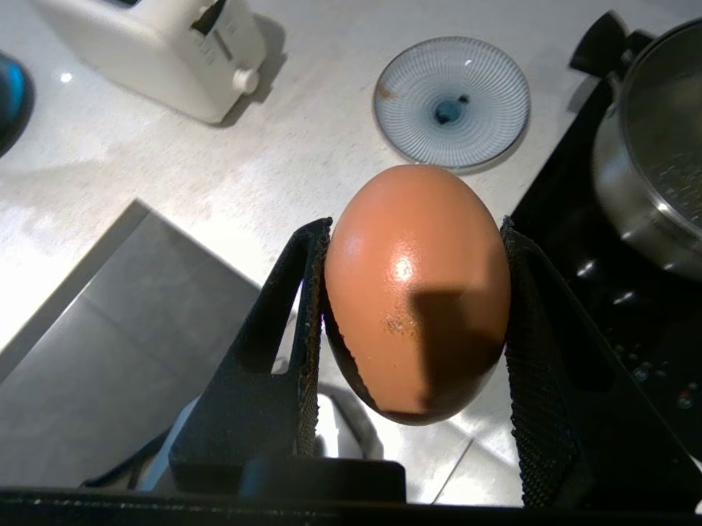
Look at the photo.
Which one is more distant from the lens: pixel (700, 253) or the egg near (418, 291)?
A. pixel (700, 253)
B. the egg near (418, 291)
A
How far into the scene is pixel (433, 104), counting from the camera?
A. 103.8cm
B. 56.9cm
B
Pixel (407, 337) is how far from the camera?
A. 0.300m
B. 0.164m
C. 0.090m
C
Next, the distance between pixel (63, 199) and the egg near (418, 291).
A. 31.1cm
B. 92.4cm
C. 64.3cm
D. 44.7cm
C
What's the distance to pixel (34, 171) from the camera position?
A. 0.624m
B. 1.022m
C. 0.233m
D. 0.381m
A
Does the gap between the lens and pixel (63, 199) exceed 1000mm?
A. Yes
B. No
B
